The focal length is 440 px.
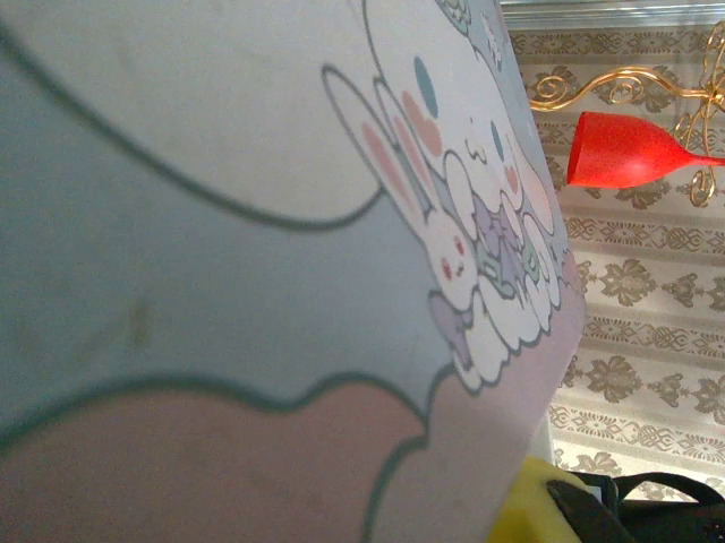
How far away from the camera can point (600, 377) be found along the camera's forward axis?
0.636 metres

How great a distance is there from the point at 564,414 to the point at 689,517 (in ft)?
1.496

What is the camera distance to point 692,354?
60.5cm

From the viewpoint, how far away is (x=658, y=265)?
0.621 meters

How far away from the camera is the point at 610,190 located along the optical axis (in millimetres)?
644

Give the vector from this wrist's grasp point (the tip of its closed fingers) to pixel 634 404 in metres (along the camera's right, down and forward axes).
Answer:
(0.381, 0.154, 0.529)

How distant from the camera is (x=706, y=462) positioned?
0.596 m

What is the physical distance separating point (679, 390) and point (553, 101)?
43.4 centimetres

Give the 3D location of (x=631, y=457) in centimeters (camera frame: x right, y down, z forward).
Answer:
(37.7, 26.4, 62.1)

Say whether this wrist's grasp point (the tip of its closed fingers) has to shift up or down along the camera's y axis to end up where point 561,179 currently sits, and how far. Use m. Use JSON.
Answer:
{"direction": "up", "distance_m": 0.175}

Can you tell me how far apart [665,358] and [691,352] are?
33 millimetres

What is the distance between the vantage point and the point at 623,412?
0.626m

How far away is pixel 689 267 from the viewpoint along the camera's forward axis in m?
0.610

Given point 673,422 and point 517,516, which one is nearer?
point 517,516

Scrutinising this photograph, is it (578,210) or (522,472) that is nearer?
(522,472)

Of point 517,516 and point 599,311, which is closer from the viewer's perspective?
point 517,516

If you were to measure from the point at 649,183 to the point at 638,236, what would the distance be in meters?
0.078

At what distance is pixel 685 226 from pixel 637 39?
286 millimetres

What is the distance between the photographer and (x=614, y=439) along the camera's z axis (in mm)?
628

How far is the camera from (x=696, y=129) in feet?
2.010

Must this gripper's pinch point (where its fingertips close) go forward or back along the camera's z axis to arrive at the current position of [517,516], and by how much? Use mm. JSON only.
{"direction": "back", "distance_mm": 36}

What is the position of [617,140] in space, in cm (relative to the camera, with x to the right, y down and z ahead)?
(26.5, -13.9, 46.1)

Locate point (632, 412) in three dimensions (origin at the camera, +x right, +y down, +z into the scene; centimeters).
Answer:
(38.0, 20.0, 62.3)

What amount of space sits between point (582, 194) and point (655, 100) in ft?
0.540

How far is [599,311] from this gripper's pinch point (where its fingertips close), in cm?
64.4
